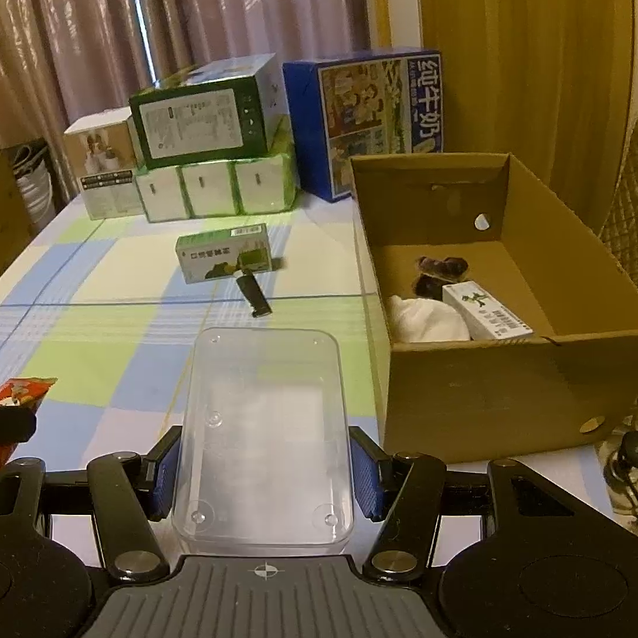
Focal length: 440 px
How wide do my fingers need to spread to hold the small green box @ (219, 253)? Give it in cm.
about 6.1 cm
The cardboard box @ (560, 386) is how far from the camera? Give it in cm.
about 25.3 cm
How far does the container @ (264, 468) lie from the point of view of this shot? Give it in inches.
about 4.8 in
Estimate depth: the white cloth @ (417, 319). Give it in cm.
about 38.5 cm
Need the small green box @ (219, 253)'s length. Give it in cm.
about 11.6 cm
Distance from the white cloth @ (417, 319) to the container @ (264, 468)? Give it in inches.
about 11.9 in
